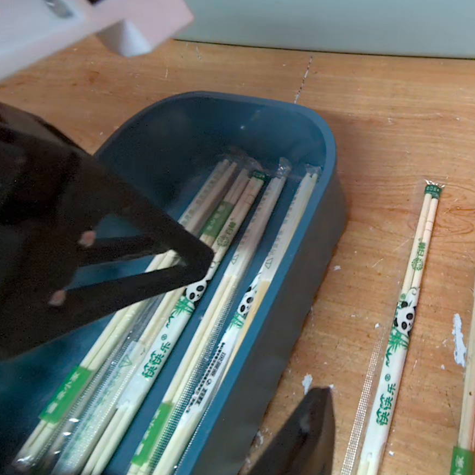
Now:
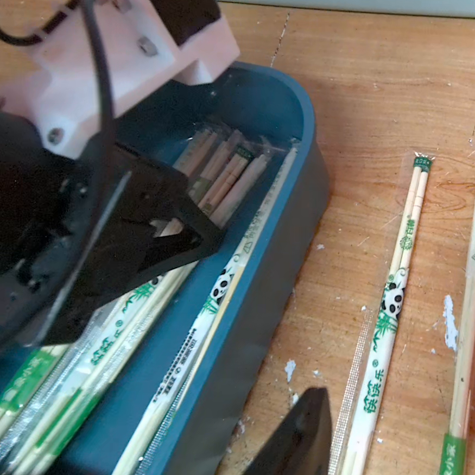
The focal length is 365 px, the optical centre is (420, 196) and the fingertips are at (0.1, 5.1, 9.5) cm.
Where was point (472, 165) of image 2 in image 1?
out of view
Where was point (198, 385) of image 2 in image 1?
[224, 395]
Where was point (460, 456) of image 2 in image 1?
[468, 468]
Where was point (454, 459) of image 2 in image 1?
[462, 470]
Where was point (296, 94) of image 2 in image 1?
[318, 126]
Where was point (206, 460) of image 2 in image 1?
[226, 467]
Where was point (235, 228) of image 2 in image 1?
[262, 247]
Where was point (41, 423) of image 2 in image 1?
[88, 434]
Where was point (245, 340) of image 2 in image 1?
[267, 352]
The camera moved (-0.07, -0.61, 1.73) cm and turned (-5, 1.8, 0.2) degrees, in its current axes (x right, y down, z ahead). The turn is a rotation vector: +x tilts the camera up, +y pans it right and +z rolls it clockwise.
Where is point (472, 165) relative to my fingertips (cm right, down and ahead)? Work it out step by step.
Same point in image 1: out of view, so can't triangulate
Depth: about 24.8 cm
Right of the camera: about 3.5 cm
Down from the camera: about -1.9 cm
Offset = (right, down, depth) - fingertips = (3.5, -1.9, 24.8) - (0.1, 5.1, 9.5) = (3.4, -7.0, 15.3) cm
Would closing now pinch that exact spot? no
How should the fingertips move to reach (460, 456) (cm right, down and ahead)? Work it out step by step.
Same point in image 1: (468, 468)
Lens distortion: small
With the camera's turn undone = (468, 468) rotated by (5, -1.8, -0.2) degrees = (455, 420)
Disparity in y = 420 - 456 = -36 px
Pixels from centre = 420 - 196 = 224 px
Depth = (focal length * move down - pixels from centre * move ahead) / disparity = (365 * (-0.61) - 224 * 1.73) / (-36) = (-222.65 - 387.52) / (-36) = -610.17 / (-36) = 16.9 cm
Right of the camera: about 1.9 cm
Down from the camera: about 11.2 cm
Offset = (right, down, depth) - fingertips = (1.9, 11.2, 16.9) - (0.1, 5.1, 9.5) = (1.8, 6.1, 7.4) cm
Would closing now pinch that exact spot? no
